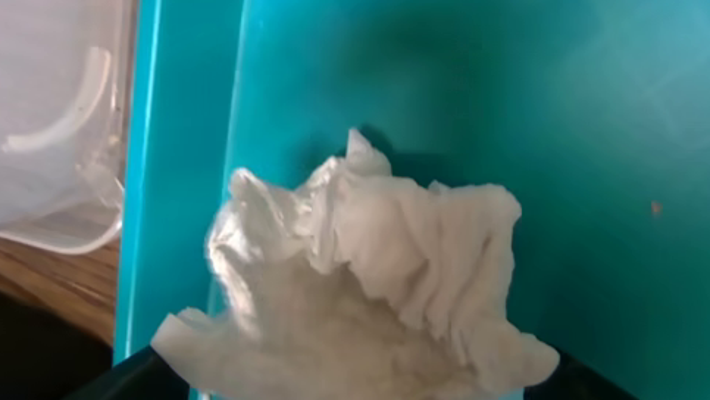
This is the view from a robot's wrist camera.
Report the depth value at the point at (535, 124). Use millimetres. Estimated at 95 millimetres.
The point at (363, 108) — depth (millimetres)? Around 104 millimetres.
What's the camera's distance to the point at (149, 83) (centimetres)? Somewhere near 9.9 centimetres.
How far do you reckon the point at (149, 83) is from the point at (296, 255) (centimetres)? 4.9 centimetres or so.
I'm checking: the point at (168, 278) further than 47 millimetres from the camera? Yes
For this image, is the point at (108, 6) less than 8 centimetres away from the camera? No
